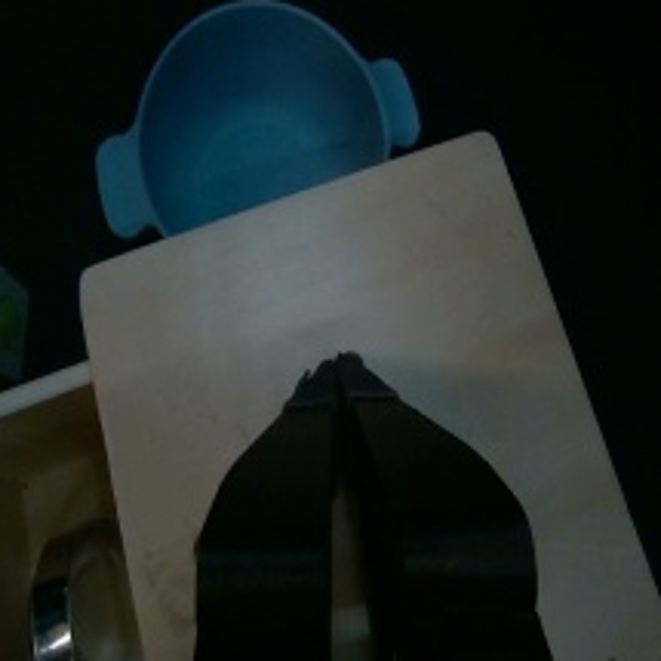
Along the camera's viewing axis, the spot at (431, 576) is 2.8 inches out.
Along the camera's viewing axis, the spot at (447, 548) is 2.8 inches out.
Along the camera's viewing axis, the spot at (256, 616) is 2.7 inches out.
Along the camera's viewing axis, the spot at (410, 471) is 3.4 inches out.
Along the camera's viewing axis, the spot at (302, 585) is 2.7 inches out.
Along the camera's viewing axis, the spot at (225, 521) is 2.9 inches out.
